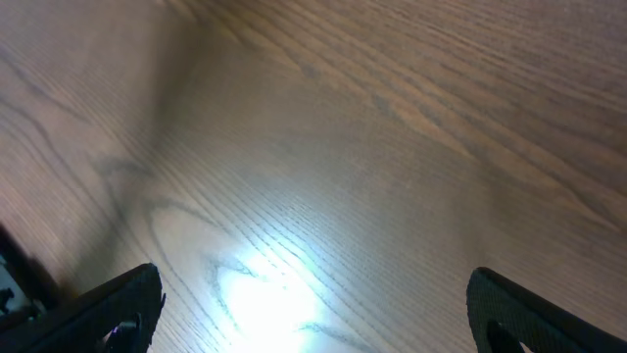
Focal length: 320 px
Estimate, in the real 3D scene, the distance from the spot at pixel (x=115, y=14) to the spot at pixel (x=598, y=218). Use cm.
57.5 centimeters
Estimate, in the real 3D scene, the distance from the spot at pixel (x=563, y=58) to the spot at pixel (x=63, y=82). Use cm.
58.8 centimeters
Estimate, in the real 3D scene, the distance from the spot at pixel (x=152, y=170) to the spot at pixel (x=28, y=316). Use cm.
23.4 centimeters
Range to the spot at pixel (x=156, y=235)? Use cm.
35.7 centimeters, roughly.
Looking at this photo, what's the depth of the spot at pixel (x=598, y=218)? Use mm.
It's about 228 millimeters away.
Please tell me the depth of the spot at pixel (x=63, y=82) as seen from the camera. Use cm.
Looks like 44.7 centimeters.
